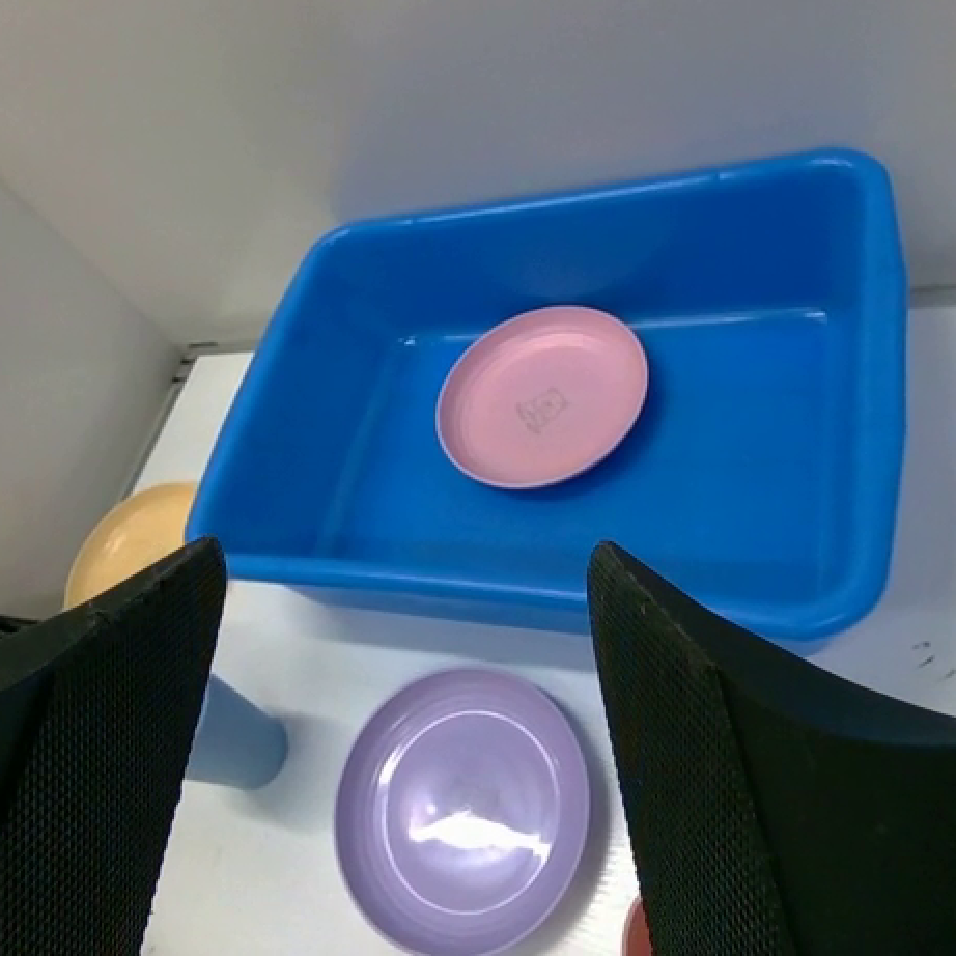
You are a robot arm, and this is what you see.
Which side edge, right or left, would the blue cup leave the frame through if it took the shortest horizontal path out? left
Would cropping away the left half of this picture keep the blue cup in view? no
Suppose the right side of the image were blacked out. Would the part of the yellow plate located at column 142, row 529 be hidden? no
